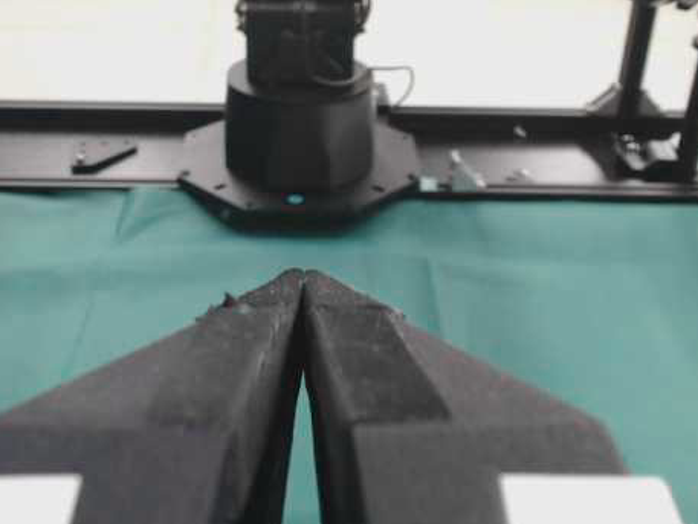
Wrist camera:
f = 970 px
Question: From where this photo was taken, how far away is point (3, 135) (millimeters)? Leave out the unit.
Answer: 752

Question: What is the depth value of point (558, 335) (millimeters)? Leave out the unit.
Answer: 586

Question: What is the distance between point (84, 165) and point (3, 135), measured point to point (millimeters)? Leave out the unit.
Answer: 97

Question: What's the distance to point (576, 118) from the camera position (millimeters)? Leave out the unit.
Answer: 840

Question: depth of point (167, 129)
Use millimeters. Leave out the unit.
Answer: 771

